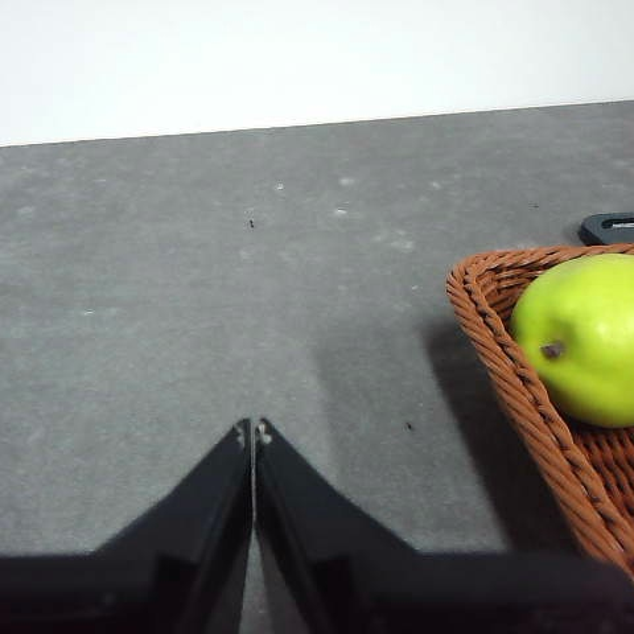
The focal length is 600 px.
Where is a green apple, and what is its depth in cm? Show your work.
Pixel: (588, 322)
Edges: (587, 256), (587, 422)
Size in pixels = 422 − 256 = 166 px
True size ≈ 6.9 cm
Distance = focal length × true size / size in pixels = 600 × 6.9 / 166 = 24.9 cm
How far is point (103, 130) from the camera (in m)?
0.73
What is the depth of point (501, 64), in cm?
71.3
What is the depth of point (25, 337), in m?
0.39
